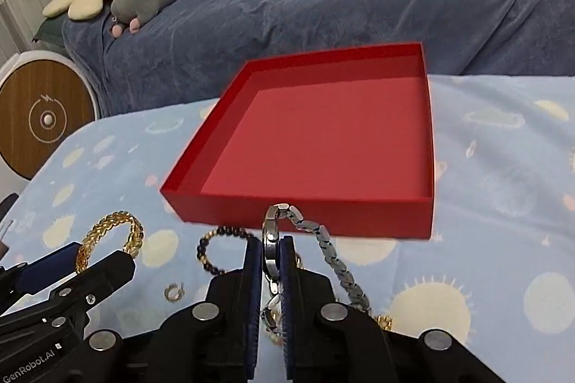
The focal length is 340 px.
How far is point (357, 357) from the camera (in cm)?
6.3
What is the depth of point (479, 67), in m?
0.695
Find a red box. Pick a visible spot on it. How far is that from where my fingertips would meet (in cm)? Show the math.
Where the fingertips would meet: pixel (272, 251), depth ≈ 12.9 cm
Red box: pixel (324, 143), depth ≈ 36.0 cm
Forward = object depth − fingertip depth = 36.0 − 12.9 = 23.1 cm
Right of the fingertips ≈ 5.8 cm
Down from the fingertips ≈ -5.4 cm
Total distance = √(forward² + right² + down²) = √(23.1² + 5.8² + (-5.4)²) = 24.4 cm
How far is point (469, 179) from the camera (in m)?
0.259
